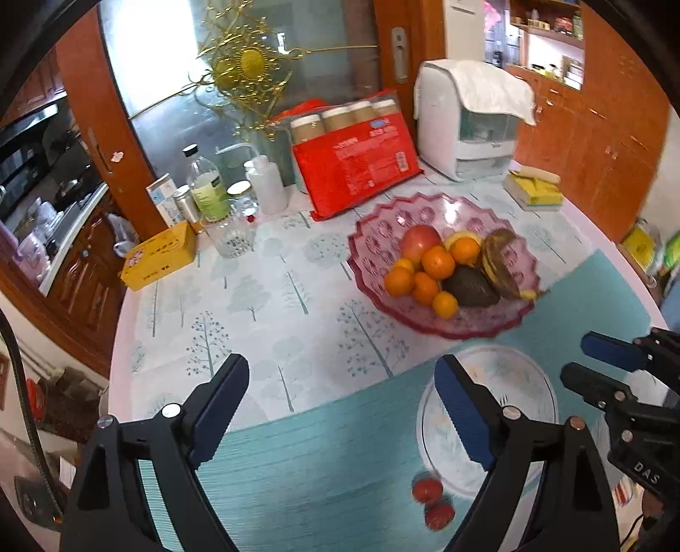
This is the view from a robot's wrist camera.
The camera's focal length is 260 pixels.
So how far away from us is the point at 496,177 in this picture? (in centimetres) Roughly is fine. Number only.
56
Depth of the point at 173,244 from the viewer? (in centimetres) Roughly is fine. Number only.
45
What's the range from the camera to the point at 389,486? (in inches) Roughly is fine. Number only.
9
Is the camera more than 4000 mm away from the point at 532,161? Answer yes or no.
no
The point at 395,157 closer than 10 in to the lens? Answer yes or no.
no
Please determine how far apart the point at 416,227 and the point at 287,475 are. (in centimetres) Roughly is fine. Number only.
37
